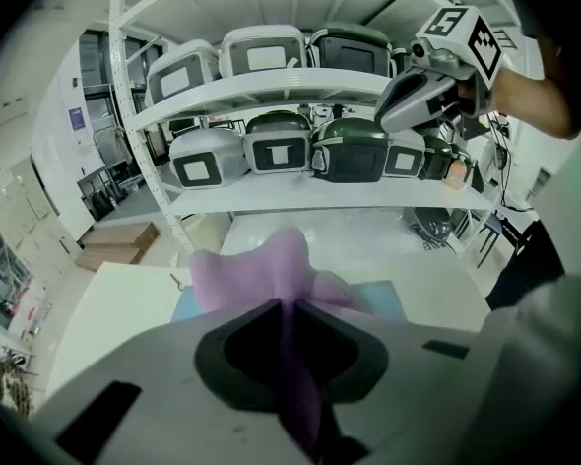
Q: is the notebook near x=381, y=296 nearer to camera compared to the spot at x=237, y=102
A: yes
